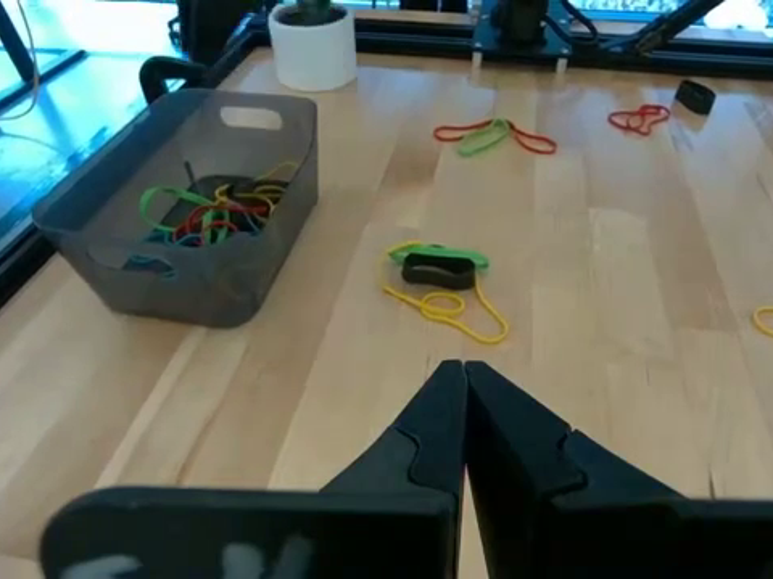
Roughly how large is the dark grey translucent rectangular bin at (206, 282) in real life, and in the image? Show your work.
Physical size ≈ 21.7 cm
Edges: (101, 297), (315, 111)
Size in the image = sqrt((315 - 101)^2 + (297 - 111)^2) = 284 px
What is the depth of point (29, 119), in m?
2.428
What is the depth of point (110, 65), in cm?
287.0
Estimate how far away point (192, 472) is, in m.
0.291
